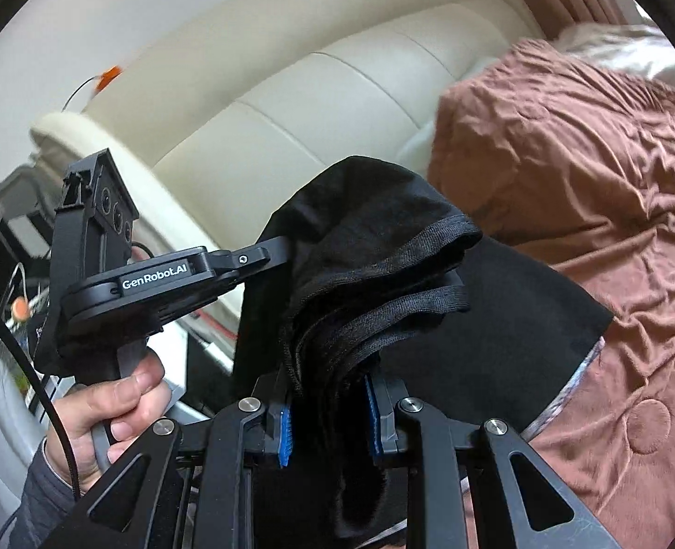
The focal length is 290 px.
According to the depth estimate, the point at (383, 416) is 0.075 m from the camera.
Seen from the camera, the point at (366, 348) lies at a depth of 0.086 m.
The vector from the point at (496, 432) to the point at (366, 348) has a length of 0.047 m.
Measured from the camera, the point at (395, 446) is 0.067 m away.
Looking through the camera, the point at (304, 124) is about 0.539 m away.
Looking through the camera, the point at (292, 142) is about 0.536 m away.
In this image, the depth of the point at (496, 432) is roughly 0.064 m.
